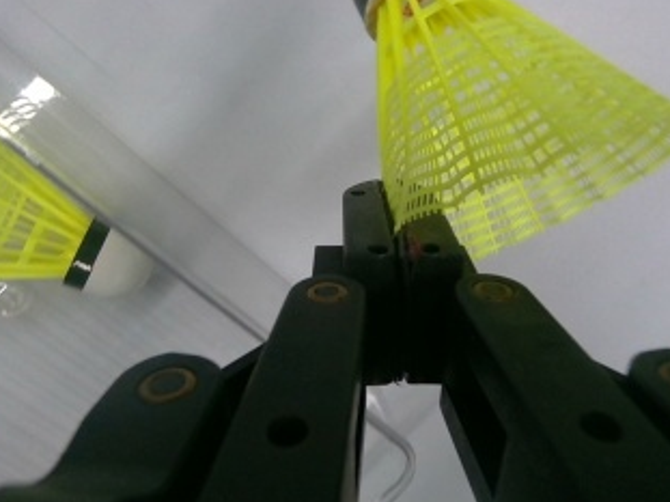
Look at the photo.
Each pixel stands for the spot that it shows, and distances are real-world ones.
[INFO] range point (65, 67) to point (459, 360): 6.8 inches.
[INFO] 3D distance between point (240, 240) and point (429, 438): 5.1 inches.
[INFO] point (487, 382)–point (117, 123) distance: 6.5 inches.
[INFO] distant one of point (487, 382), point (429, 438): Point (429, 438).
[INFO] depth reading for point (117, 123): 7.0 inches.
